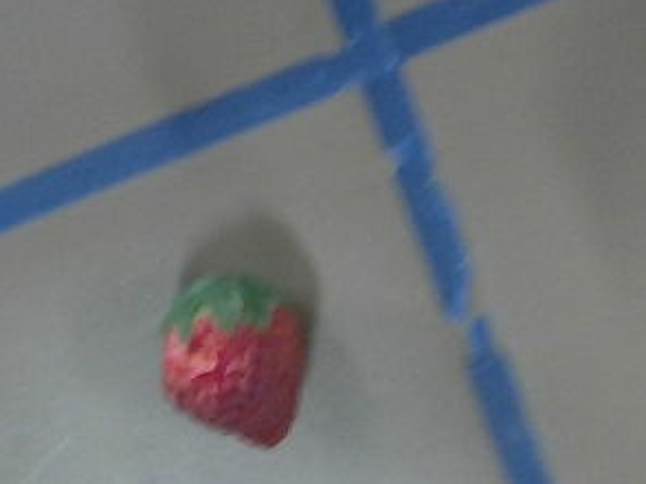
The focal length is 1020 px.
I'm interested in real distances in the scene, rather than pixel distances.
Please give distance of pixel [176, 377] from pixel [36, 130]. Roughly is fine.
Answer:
0.07 m.
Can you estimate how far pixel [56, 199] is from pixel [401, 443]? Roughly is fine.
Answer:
0.10 m.
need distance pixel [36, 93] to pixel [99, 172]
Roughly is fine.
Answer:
0.02 m.
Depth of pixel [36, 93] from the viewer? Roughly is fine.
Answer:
0.23 m.
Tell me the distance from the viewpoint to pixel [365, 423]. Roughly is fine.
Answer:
0.24 m.
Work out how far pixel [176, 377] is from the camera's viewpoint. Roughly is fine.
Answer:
0.22 m.
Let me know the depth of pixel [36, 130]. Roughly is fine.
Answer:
0.23 m.
